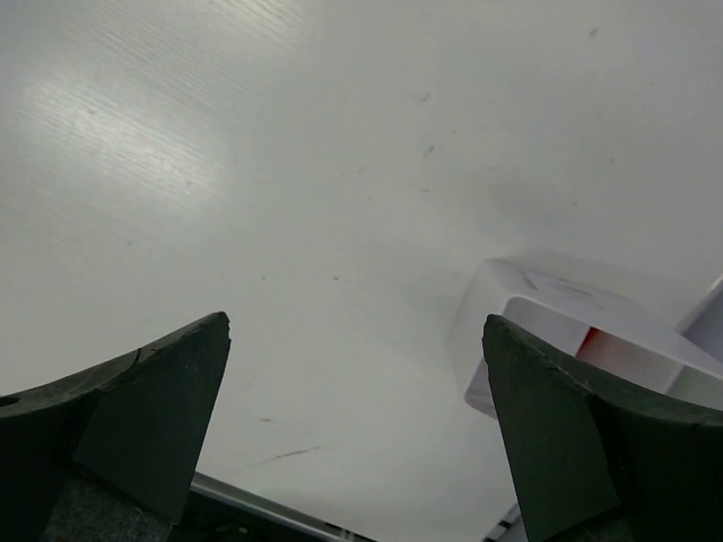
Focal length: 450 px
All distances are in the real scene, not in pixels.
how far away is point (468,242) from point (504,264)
0.033 metres
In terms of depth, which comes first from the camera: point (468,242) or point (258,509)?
point (468,242)
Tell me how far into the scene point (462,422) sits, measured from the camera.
0.412 metres
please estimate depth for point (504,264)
0.347 metres
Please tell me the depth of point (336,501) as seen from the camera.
0.446 metres
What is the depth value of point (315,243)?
0.347 metres
